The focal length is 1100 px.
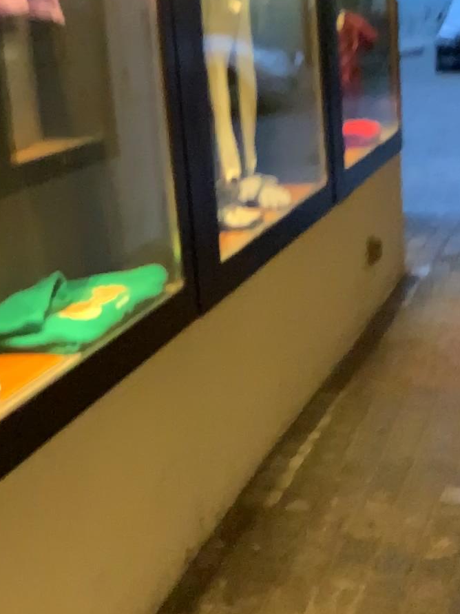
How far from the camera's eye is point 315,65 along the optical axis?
3.71m

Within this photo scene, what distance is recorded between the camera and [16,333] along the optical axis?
2.17 meters

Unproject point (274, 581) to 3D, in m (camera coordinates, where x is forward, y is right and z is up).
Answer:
(2.59, 0.10, -0.64)

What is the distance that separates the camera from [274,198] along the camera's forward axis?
11.8ft

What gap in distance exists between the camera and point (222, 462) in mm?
2898

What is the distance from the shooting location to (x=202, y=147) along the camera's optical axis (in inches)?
103

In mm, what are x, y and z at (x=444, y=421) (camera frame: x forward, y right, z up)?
(3504, 684, -363)

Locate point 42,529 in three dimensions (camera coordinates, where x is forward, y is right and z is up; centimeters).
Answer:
(195, -33, -39)

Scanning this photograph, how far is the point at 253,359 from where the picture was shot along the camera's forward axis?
3122 millimetres

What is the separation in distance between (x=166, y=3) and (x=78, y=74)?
0.86 ft

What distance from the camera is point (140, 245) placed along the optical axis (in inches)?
103

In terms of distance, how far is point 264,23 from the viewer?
372 centimetres

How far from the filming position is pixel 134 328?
7.73 ft
